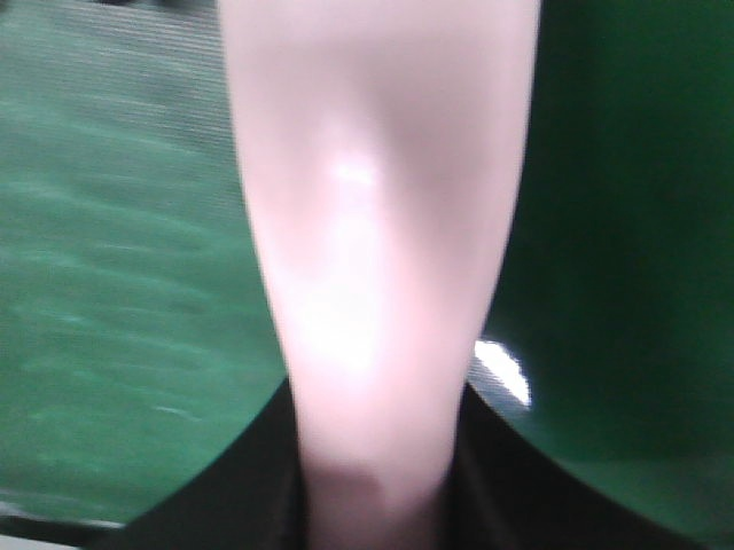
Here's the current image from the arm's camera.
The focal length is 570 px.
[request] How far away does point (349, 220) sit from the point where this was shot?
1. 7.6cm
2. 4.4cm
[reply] 1
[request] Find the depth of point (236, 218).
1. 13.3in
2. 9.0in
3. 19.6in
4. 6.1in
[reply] 4
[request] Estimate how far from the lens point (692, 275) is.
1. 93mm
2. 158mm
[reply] 2
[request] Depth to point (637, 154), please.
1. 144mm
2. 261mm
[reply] 1
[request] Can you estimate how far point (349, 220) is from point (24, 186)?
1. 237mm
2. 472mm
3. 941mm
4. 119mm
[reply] 4
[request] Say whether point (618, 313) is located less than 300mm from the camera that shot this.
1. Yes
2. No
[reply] 1
